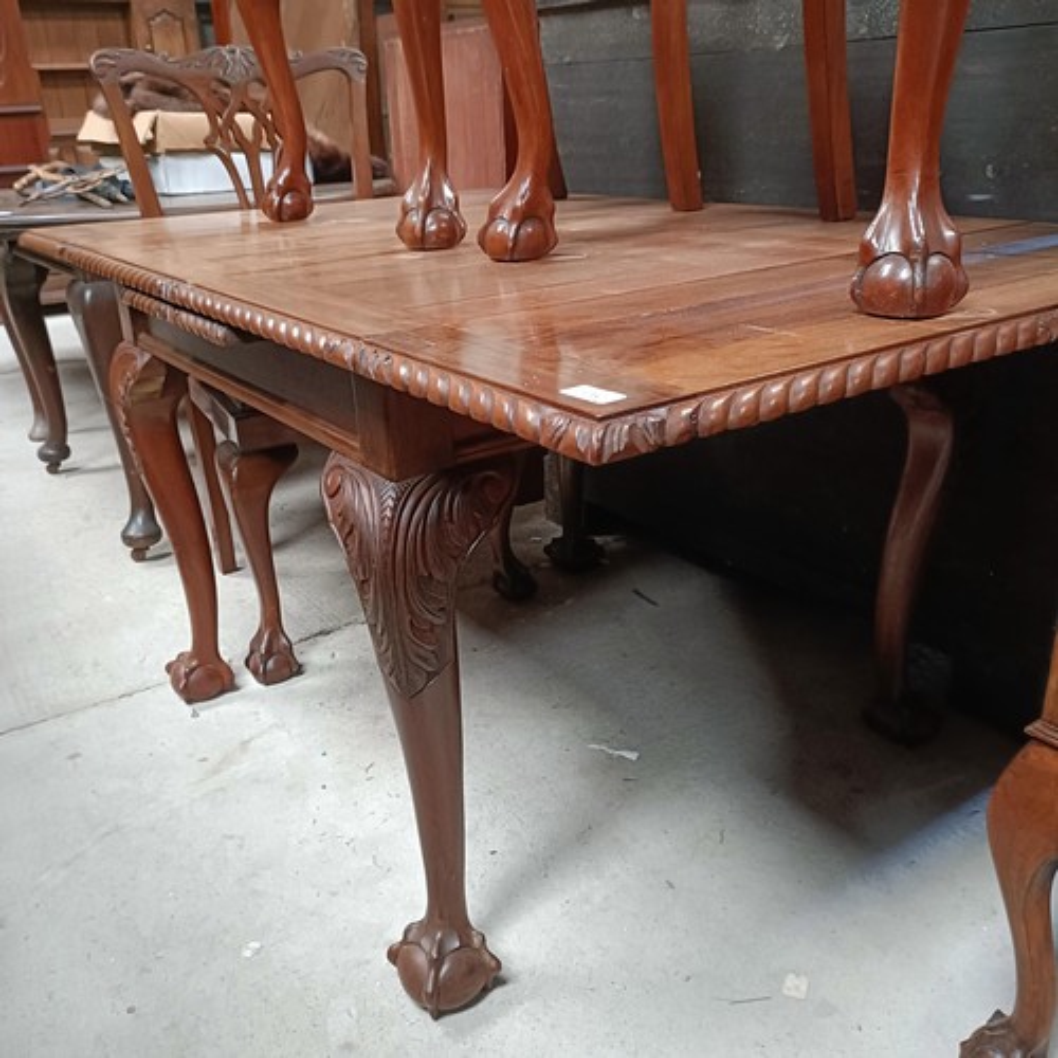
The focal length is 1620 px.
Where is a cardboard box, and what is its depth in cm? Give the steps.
Location: (174, 151)
Edges: (81, 125), (269, 174)
Apparent size = sqrt((269 - 81)^2 + (174 - 125)^2) = 194 px
Real size: about 36.7 cm
Distance from the camera = focal length * real size / apparent size = 1620 * 36.7 / 194 = 306.5 cm
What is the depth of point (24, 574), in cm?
243.3
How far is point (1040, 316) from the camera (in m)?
1.37
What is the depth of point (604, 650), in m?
2.10
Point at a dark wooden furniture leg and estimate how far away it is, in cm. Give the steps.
Location: (426, 684)
Edges: (409, 481), (447, 1006)
Apparent size = sqrt((447 - 409)^2 + (1006 - 481)^2) = 526 px
Real size: about 47.7 cm
Distance from the camera = focal length * real size / apparent size = 1620 * 47.7 / 526 = 146.9 cm
